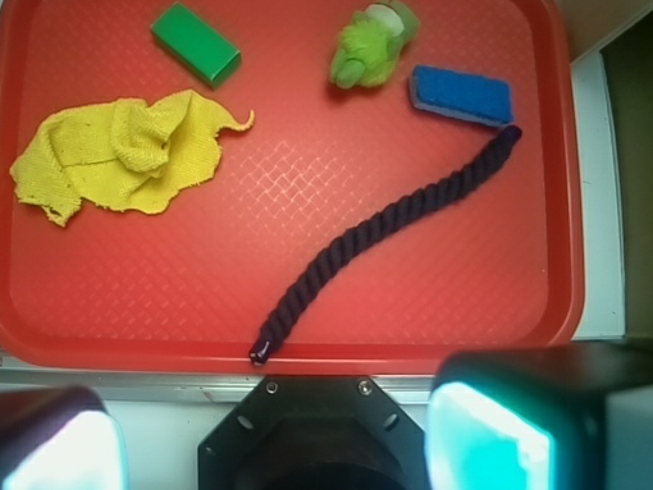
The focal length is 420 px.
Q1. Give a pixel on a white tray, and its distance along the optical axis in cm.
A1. No white tray in view, so I can't say.

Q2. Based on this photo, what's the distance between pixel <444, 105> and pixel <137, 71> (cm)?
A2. It comes to 20.9 centimeters.

